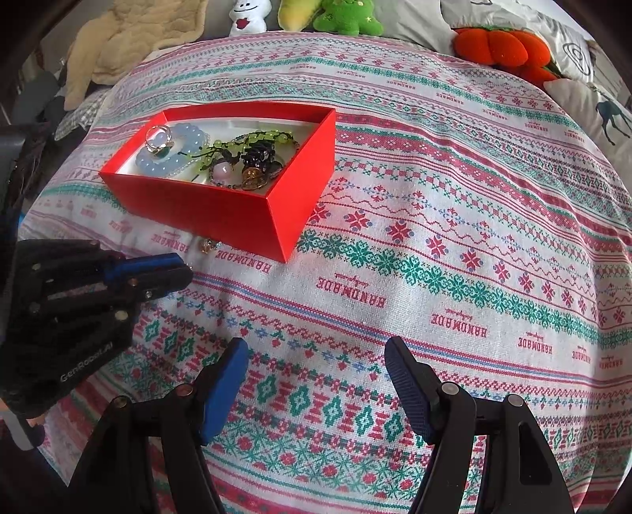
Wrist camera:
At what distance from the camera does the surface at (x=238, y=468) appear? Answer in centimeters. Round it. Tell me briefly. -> The surface at (x=238, y=468) lies at roughly 9 centimeters from the camera.
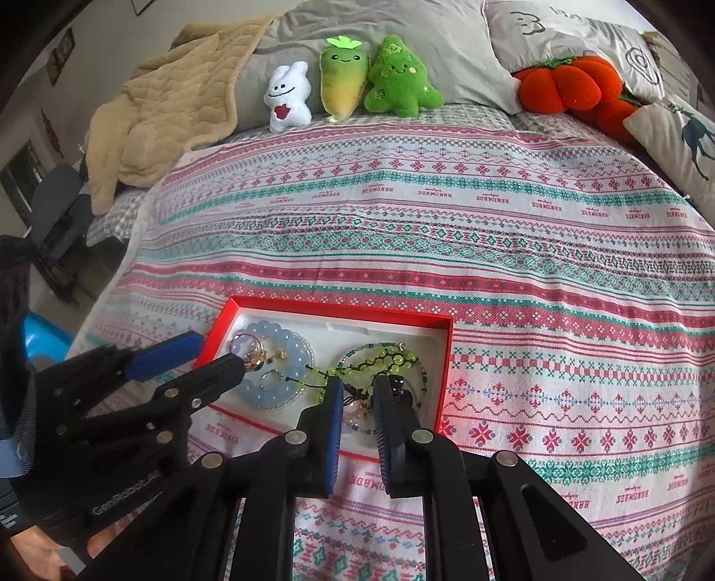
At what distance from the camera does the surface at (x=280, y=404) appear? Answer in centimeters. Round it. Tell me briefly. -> The surface at (x=280, y=404) lies at roughly 17 centimeters from the camera.
